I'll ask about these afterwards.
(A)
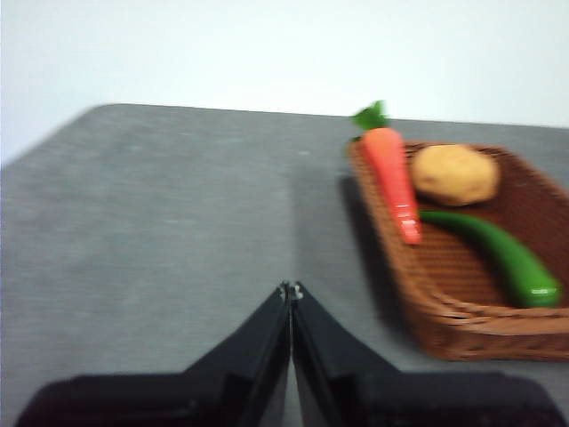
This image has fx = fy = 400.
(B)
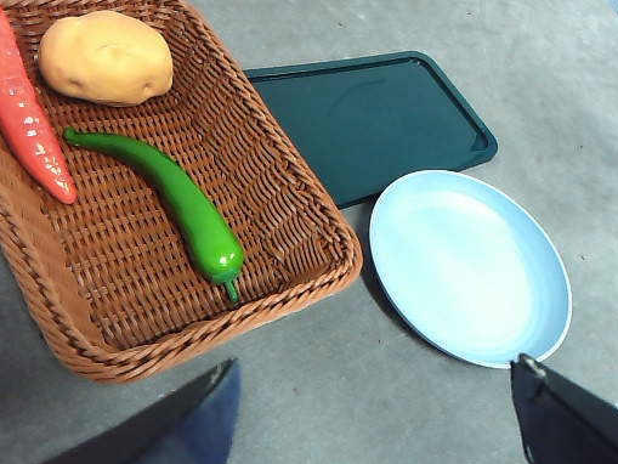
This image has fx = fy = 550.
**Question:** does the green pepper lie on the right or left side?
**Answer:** Left.

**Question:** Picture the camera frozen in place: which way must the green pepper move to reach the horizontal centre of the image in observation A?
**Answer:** Left.

